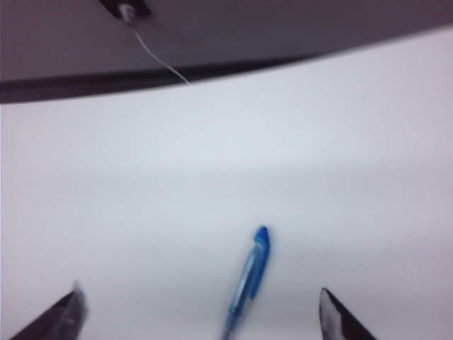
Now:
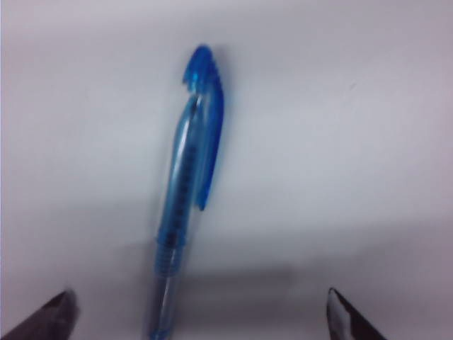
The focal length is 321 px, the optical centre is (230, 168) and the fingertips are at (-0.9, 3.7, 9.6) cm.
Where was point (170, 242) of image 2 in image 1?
[235, 312]
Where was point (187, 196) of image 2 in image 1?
[246, 290]
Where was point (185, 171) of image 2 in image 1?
[248, 277]
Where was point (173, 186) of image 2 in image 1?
[242, 284]
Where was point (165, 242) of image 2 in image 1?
[233, 312]
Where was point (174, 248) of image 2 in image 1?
[236, 316]
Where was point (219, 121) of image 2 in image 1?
[267, 258]
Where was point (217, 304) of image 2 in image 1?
out of view
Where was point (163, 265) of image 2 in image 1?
[230, 324]
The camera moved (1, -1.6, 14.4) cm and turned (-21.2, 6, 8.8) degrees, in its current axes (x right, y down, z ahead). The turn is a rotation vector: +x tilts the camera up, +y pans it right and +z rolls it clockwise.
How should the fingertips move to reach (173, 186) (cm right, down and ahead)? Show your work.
Match in image 1: (242, 284)
Lens distortion: small
With the camera's turn undone = (242, 284) rotated by (21.2, -6, -8.8) degrees = (216, 160)
Parallax in x = 216 − 173 = 43 px
Pixels from centre = 216 − 230 = -14 px
Depth = (focal length × move right − pixels from centre × move ahead) ÷ parallax = (321 × 1 − (-14) × 14.4) ÷ 43 = (321 − (-201.6)) ÷ 43 = 522.6 ÷ 43 = 12.2 cm
Right of the camera = (x − centre x) × depth ÷ focal length = (173 − 230) × 12.2 ÷ 321 = -2.2 cm
Down from the camera = (y − centre y) × depth ÷ focal length = (186 − 168) × 12.2 ÷ 321 = 0.7 cm
From the fingertips = (right, down, depth) − fingertips = (-2.2, 0.7, 12.2) − (-0.9, 3.7, 9.6) = (-1.3, -3.0, 2.6) cm
Between the fingers? no
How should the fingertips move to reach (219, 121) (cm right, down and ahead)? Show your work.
Match in image 1: (267, 258)
Lens distortion: small, but the point shifts too little to triangulate reliably
Estimated depth ≈ 11.3 cm
Right of the camera = (x − centre x) × depth ÷ focal length = (219 − 230) × 11.3 ÷ 321 = -0.4 cm
Down from the camera = (y − centre y) × depth ÷ focal length = (121 − 168) × 11.3 ÷ 321 = -1.7 cm
From the fingertips = (right, down, depth) − fingertips = (-0.4, -1.7, 11.3) − (-0.9, 3.7, 9.6) = (0.5, -5.4, 1.7) cm
Between the fingers? no
